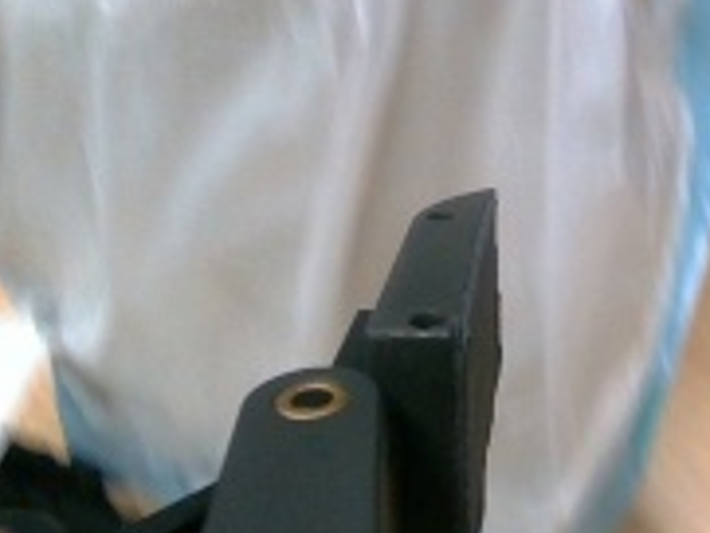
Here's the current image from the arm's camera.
**depth from camera for the point at column 488, row 1
(in millimeters)**
153 mm

**Is the point at column 264, row 13 less than 210 mm away from where the picture was taken? Reply YES or NO.**
YES

**how about the point at column 511, row 350, is it farther than 400 mm from the camera
Reply YES or NO.**
NO

